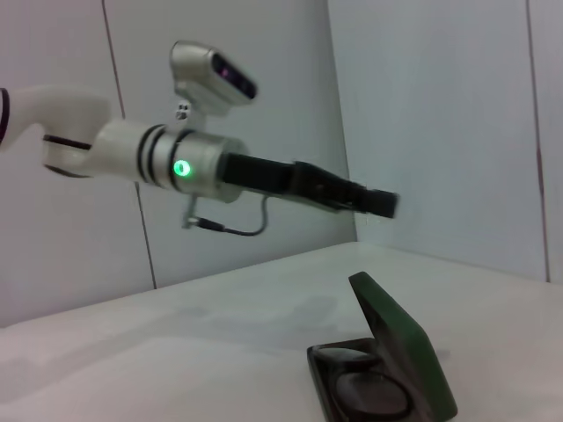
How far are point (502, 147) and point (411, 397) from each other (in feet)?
1.207

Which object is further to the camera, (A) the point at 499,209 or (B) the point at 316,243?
(B) the point at 316,243

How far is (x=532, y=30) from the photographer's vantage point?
0.584m

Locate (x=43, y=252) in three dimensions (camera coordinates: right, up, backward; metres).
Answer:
(-0.359, -0.059, -0.791)

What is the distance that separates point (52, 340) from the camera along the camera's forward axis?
0.690m

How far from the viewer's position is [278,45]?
0.921m

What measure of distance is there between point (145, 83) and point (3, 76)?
0.192 meters

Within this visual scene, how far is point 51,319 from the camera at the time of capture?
0.785 m

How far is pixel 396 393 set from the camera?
416mm

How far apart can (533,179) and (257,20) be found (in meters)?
0.516

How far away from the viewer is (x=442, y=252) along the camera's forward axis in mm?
795

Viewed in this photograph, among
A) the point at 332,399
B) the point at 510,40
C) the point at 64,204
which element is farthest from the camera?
the point at 64,204

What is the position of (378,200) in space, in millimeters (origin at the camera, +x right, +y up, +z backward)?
(75, 10, -437)

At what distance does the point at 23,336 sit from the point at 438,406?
1.919ft

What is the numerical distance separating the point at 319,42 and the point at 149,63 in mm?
313

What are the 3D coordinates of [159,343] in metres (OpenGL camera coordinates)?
(-0.152, -0.155, -0.636)

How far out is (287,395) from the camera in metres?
0.475

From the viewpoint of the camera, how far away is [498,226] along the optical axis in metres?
0.683

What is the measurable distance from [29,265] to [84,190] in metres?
0.134

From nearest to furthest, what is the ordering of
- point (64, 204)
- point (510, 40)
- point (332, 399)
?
1. point (332, 399)
2. point (510, 40)
3. point (64, 204)

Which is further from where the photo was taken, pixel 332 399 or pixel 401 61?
pixel 401 61

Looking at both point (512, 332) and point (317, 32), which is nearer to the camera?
point (512, 332)

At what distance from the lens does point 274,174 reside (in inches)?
16.73
